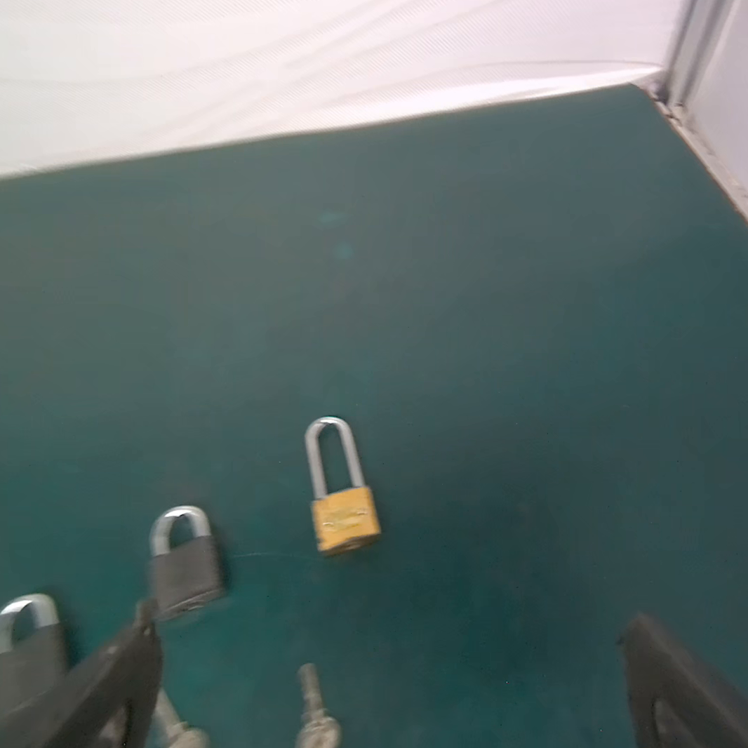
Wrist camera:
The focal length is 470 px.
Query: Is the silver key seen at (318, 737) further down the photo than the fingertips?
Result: Yes.
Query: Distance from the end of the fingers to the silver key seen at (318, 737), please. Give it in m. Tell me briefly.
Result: Approximately 0.145m.
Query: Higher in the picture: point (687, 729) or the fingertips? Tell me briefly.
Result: The fingertips are higher in the picture.
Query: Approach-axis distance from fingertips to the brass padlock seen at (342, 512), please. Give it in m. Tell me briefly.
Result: About 0.125m.
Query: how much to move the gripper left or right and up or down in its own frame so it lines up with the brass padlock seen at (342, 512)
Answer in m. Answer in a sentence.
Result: The gripper should go 0.023m left and 0.081m down.
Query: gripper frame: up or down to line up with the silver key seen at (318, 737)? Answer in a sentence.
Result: The gripper should go down.
